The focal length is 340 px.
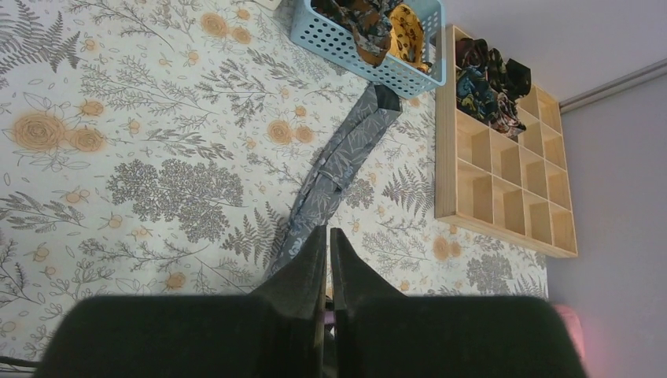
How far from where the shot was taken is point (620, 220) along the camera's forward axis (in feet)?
2.573

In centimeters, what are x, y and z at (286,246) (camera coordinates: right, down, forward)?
(-6.6, 7.4, 46.4)

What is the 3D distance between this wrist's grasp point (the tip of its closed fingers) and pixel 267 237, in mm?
329

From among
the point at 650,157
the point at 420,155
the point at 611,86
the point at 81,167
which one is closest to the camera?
the point at 81,167

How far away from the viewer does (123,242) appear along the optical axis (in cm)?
37.3

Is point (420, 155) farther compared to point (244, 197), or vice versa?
point (420, 155)

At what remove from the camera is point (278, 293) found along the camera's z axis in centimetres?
7.9

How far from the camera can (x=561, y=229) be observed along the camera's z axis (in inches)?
32.79

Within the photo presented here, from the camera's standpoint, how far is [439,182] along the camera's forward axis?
2.169 ft

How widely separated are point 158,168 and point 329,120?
10.75 inches

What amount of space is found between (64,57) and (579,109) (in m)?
1.142

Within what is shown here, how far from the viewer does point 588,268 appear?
808 mm

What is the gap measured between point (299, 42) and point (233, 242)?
342mm

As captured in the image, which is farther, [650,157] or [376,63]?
[650,157]

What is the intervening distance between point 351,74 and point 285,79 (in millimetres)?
138

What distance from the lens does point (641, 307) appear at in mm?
709

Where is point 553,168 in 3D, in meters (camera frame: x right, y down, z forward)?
(0.560, -0.061, 0.860)

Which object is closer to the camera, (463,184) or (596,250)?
(463,184)

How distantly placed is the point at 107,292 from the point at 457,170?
607 mm

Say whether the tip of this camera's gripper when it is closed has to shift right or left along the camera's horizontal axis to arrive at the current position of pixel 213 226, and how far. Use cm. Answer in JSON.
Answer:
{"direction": "left", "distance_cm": 15.2}

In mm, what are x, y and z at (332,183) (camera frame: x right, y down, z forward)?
(-5, -14, 537)

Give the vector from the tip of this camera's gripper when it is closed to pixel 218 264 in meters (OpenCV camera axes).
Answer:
(-0.144, 0.071, 0.271)

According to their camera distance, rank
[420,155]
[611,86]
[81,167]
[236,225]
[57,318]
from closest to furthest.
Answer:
[57,318] < [81,167] < [236,225] < [420,155] < [611,86]

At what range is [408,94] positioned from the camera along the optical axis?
0.662 metres

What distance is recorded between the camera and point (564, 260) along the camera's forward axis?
85.9cm

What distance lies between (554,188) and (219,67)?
836 millimetres

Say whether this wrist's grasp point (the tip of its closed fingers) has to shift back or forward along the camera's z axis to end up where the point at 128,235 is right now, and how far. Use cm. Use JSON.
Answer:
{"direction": "forward", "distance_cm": 22.7}
